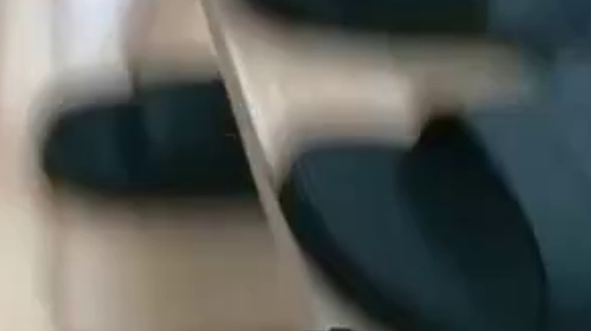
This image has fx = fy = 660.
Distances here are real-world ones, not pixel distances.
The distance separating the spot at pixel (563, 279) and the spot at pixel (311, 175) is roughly 0.10 meters.
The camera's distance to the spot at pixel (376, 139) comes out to 0.29 meters.
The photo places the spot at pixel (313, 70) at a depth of 0.33 meters.
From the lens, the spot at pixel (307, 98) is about 0.31 meters away.
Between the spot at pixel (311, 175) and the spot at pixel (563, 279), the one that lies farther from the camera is the spot at pixel (311, 175).
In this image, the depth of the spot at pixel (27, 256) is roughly 0.37 meters.
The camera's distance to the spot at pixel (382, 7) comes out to 0.36 meters.
